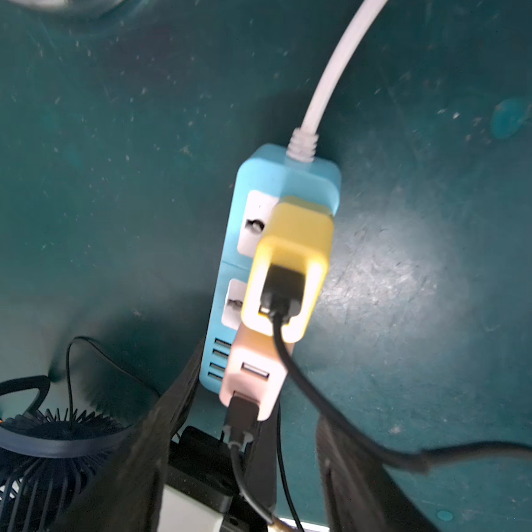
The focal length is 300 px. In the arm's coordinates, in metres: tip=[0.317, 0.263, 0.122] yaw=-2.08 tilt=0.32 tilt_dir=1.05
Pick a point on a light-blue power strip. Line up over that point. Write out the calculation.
Light-blue power strip: at (272, 176)
Spot straight below the gripper: (292, 263)
Error right in the picture ≈ -0.008 m
Error up in the picture ≈ 0.058 m
Picture right, in the arm's axes = (cos(yaw), sin(yaw)) = (cos(-2.08), sin(-2.08)) = (-0.487, -0.873)
Picture up, in the arm's axes = (-sin(yaw), cos(yaw)) = (0.873, -0.487)
Move = error right · picture right + error up · picture up = -0.008 · (-0.487, -0.873) + 0.058 · (0.873, -0.487) = (0.055, -0.021) m
Target = tip + move = (0.317, 0.263) + (0.055, -0.021) = (0.372, 0.242) m
Distance to move = √(0.055² + (-0.021)²) = 0.059 m
Lined up before the move (within 0.02 m)? 0.059 ≥ 0.02, so no
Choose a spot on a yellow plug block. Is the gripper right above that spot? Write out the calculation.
Yellow plug block: at (295, 242)
Spot straight below the gripper: (292, 263)
Error right in the picture ≈ 0.009 m
Error up in the picture ≈ 0.044 m
Picture right, in the arm's axes = (cos(yaw), sin(yaw)) = (cos(-2.08), sin(-2.08)) = (-0.487, -0.873)
Picture up, in the arm's axes = (-sin(yaw), cos(yaw)) = (0.873, -0.487)
Move = error right · picture right + error up · picture up = 0.009 · (-0.487, -0.873) + 0.044 · (0.873, -0.487) = (0.034, -0.029) m
Target = tip + move = (0.317, 0.263) + (0.034, -0.029) = (0.351, 0.234) m
Distance to move = √(0.034² + (-0.029)²) = 0.045 m
Lined up (within 0.02 m)? 0.045 ≥ 0.02, so no
